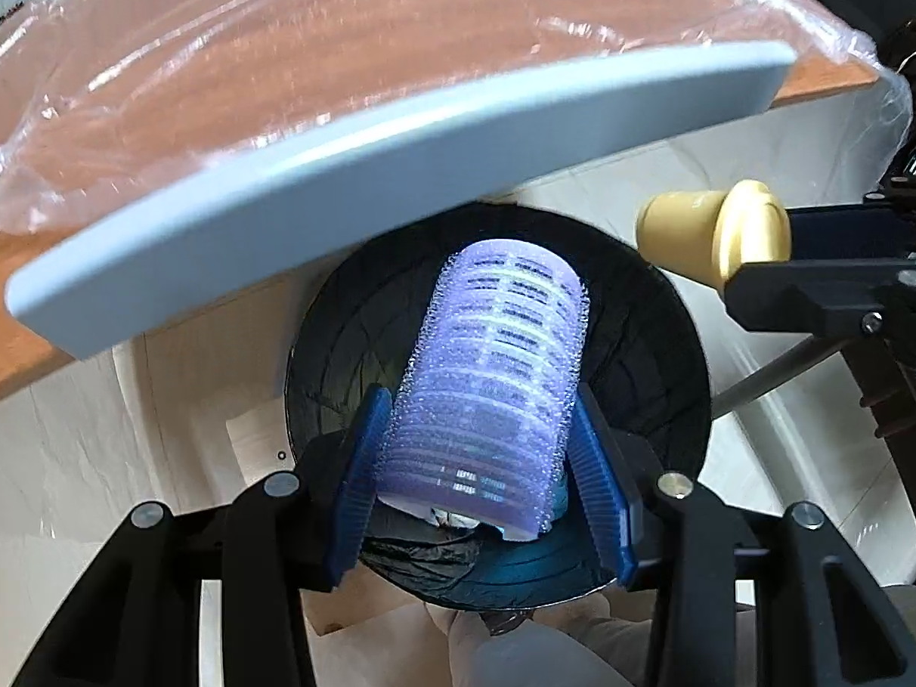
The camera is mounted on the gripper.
Input: Which side of the image would the open black-lined trash bin at pixel (676, 354) move toward on its way to the grey bar, the left or the right?
Output: Left
Input: Judging by the image, which way, down or up, should the yellow bottle go to reach the purple hair roller?
Output: Down
Input: Toward the yellow bottle: does the open black-lined trash bin at pixel (676, 354) go closer to the camera or farther from the camera?
Output: Closer
Input: Is the purple hair roller narrower than 60mm or not? True or false?
Output: True
Input: Does the open black-lined trash bin at pixel (676, 354) lie farther from the camera than the grey bar, or closer to it?
Output: Farther
Input: Direction check: does moving the grey bar to the yellow bottle mean going left or right in the image?
Output: Right
Input: where is the purple hair roller at pixel (490, 375) relative to the grey bar at pixel (403, 173) in camera left/right, up/down, forward/back terms? [millimeters]
Output: Right by 21mm / down by 48mm / back by 15mm
